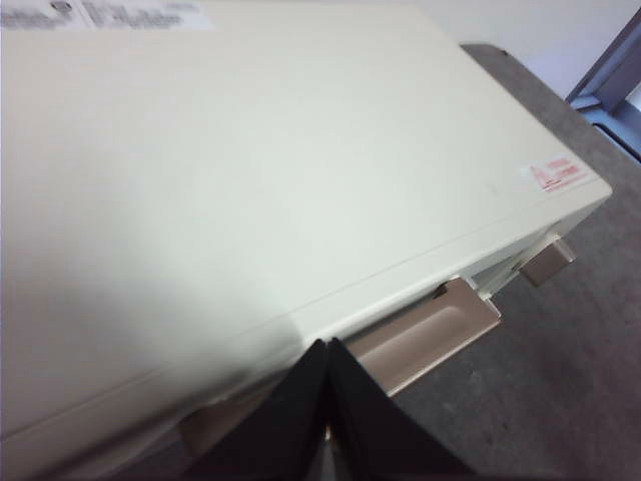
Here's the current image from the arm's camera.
How far does the camera sit from the surface at column 234, row 188? In meters, please. No need to be exact. -> 0.19
Distance of the handle near column 431, row 336 relative to the surface at column 211, row 167? In meters, please. No need to be exact. -> 0.11
What distance is there between the surface at column 72, row 232 and the surface at column 515, row 174? In meters, please. No need to be exact. -> 0.22
In the actual world, the surface at column 548, row 273 is how far from the surface at column 538, row 358? In meters, please. No need to be exact. -> 0.20
In terms of distance from the camera, does the handle near column 431, row 336 exceed the surface at column 515, row 174? Write 1 for yes and 0 for no. -> 0
Would the surface at column 548, row 273 be more than 0.2 m from the camera in this shot? Write 1 for yes and 0 for no. -> 1
the camera and the surface at column 211, row 167 more than 0.1 m apart? Write 1 for yes and 0 for no. -> 1
